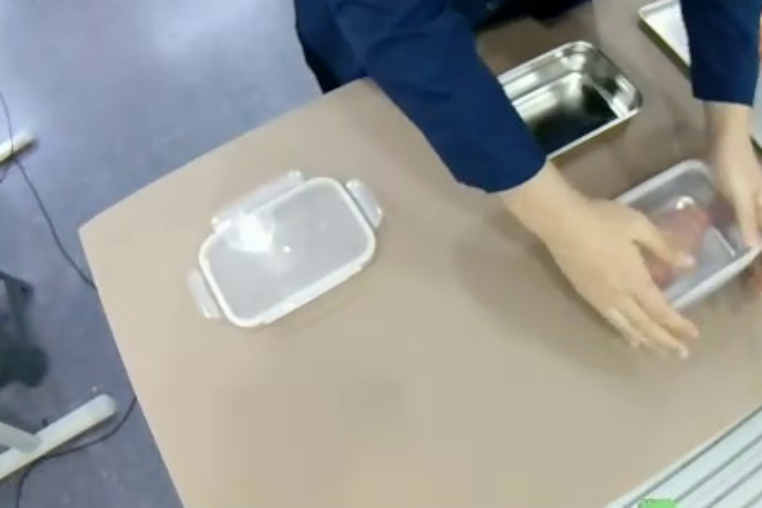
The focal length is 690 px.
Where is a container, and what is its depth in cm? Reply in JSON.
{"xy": [296, 237], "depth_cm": 76.9}
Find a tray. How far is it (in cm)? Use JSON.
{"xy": [568, 94], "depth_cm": 83.7}
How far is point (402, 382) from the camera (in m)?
0.716
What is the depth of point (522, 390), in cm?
71.1
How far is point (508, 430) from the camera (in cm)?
69.7
